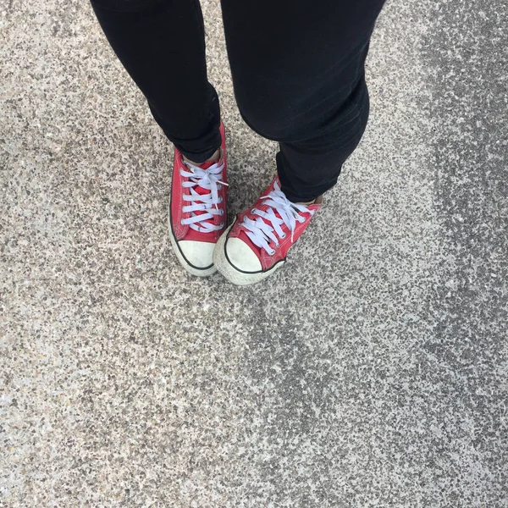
Any idea how wide the pair of red sneakers at 238,239 is? (in inches) 8 inches
How far is the white rubber toe cap at 242,256 from where the picture was taken? (in inches) 44 inches
